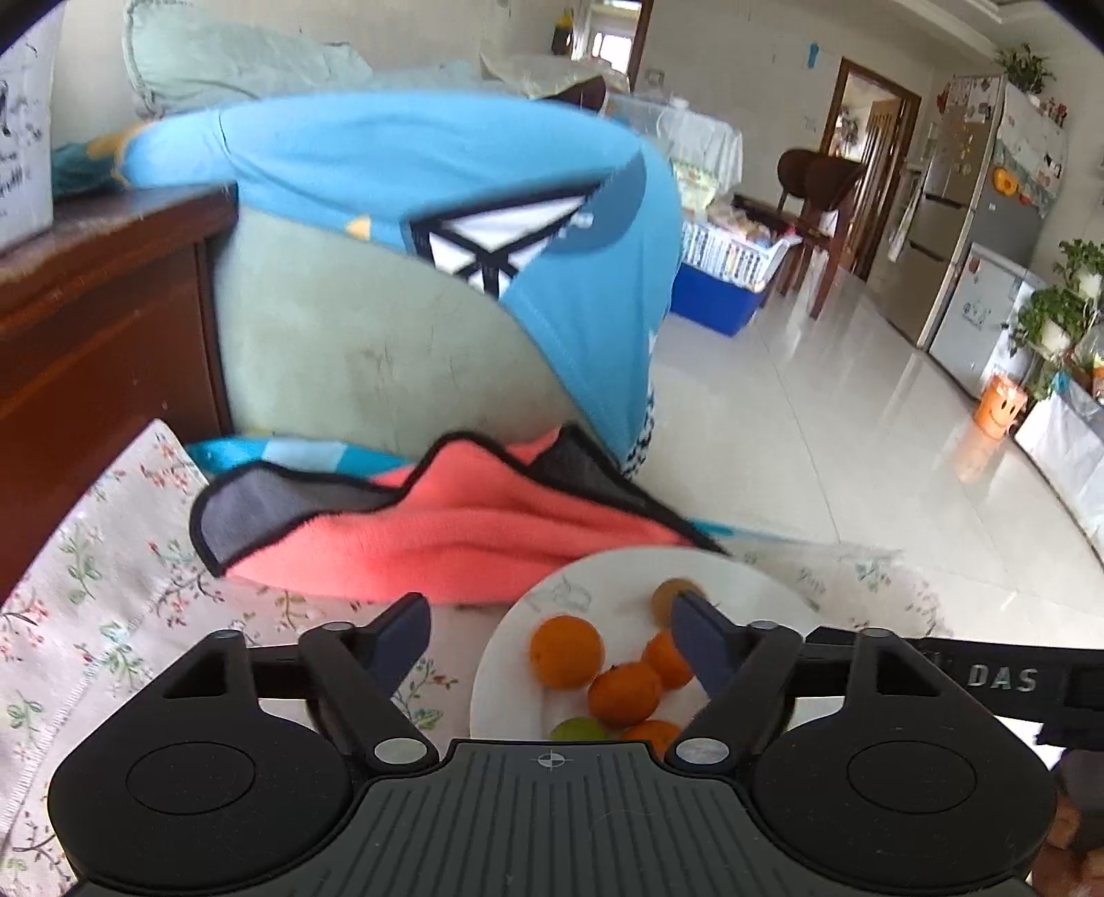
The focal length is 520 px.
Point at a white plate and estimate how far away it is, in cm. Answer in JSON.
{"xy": [608, 573], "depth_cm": 26.6}
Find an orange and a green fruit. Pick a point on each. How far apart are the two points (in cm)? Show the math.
Orange: at (566, 651), depth ≈ 21.2 cm
Green fruit: at (578, 728), depth ≈ 18.4 cm
Offset in the image plane ≈ 2.4 cm
Depth offset = 21.2 - 18.4 = 2.8 cm
Total distance = sqrt(offset in the image plane^2 + depth offset^2) = sqrt(2.4^2 + 2.8^2) = 3.7 cm
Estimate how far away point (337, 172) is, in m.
0.244
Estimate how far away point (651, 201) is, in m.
0.245
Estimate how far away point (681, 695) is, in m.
0.225
